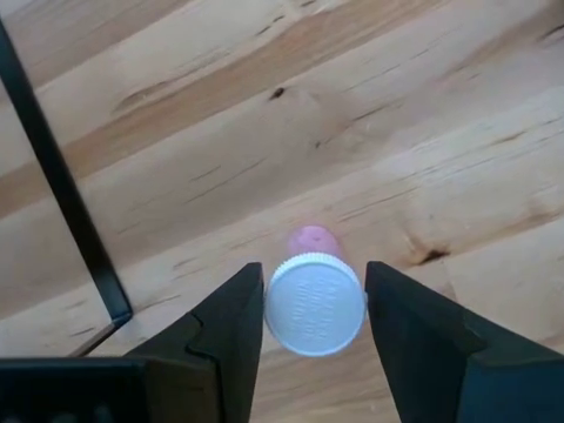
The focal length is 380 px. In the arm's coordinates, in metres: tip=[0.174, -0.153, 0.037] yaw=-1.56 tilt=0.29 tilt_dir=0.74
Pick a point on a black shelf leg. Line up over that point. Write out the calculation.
Black shelf leg: at (54, 176)
Going straight down, the gripper lands at: (321, 277)
Gap right in the image ≈ -0.129 m
Gap up in the image ≈ 0.025 m
Image right, in the arm's axes = (cos(yaw), sin(yaw)) = (cos(-1.56), sin(-1.56)) = (0.011, -1.000)
Image up, in the arm's axes = (-sin(yaw), cos(yaw)) = (1.000, 0.011)
Move = gap right × image right + gap up × image up = -0.129 × (0.011, -1.000) + 0.025 × (1.000, 0.011) = (0.024, 0.129) m
New position = tip + move = (0.174, -0.153) + (0.024, 0.129) = (0.198, -0.024) m
Length of the move = √(0.024² + 0.129²) = 0.131 m
Lined up already (within 0.02 m)? 0.131 ≥ 0.02, so no
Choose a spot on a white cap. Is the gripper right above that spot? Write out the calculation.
White cap: at (313, 308)
Going straight down, the gripper lands at: (321, 277)
Gap right in the image ≈ -0.001 m
Gap up in the image ≈ -0.005 m
Image right, in the arm's axes = (cos(yaw), sin(yaw)) = (cos(-1.56), sin(-1.56)) = (0.011, -1.000)
Image up, in the arm's axes = (-sin(yaw), cos(yaw)) = (1.000, 0.011)
Move = gap right × image right + gap up × image up = -0.001 × (0.011, -1.000) + (-0.005) × (1.000, 0.011) = (-0.005, 0.001) m
New position = tip + move = (0.174, -0.153) + (-0.005, 0.001) = (0.169, -0.152) m
Length of the move = √((-0.005)² + 0.001²) = 0.005 m
Lined up (within 0.02 m)? 0.005 < 0.02, so yes
